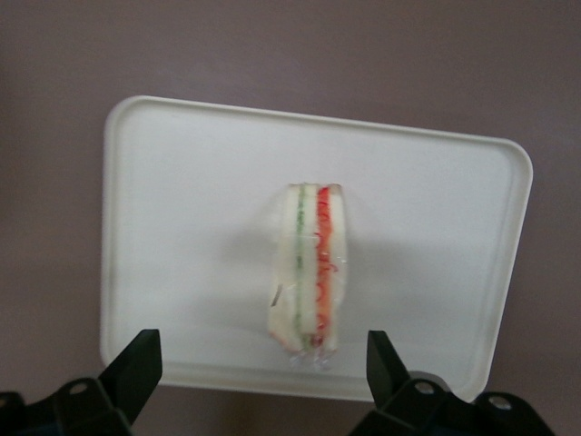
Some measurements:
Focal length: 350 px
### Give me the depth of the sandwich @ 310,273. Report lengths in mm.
around 263 mm

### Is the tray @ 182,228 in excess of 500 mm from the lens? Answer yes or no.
no

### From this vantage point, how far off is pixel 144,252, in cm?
around 32.6 cm

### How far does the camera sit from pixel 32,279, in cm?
around 33.0 cm

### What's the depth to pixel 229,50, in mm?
around 301 mm

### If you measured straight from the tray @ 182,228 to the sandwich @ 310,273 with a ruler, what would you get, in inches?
around 5.2 in

